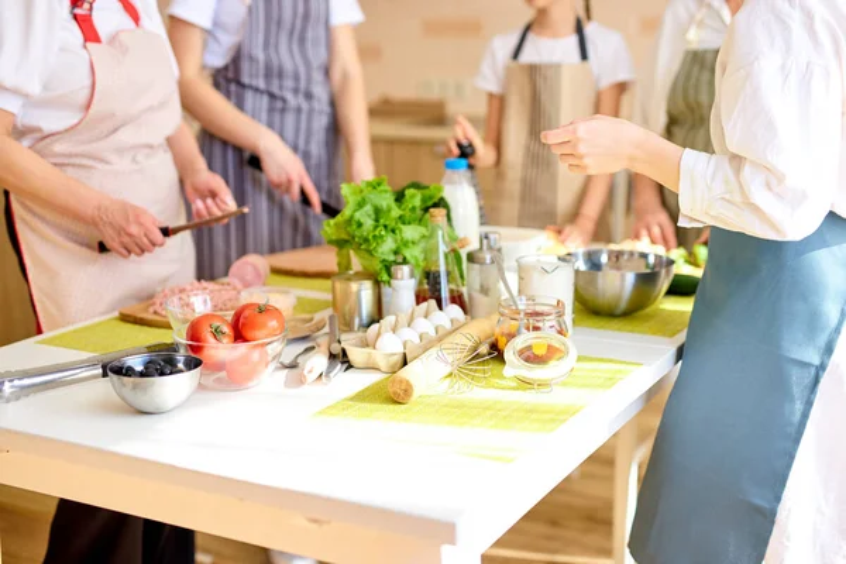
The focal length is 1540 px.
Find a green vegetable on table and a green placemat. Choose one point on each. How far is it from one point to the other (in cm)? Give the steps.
Green vegetable on table: pixel (384, 226), depth ≈ 250.6 cm
Green placemat: pixel (489, 402), depth ≈ 217.0 cm
Gap in the image plane ≈ 30.5 cm
Depth gap = 250.6 − 217.0 = 33.6 cm
Total distance = √(gap in the image plane² + depth gap²) = √(30.5² + 33.6²) = 45.4 cm
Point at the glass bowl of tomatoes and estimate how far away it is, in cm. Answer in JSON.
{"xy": [236, 346], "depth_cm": 218.2}
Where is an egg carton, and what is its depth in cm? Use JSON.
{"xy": [411, 348], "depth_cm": 229.4}
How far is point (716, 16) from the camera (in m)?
3.18
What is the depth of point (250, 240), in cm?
347.4
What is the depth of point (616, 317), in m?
2.63
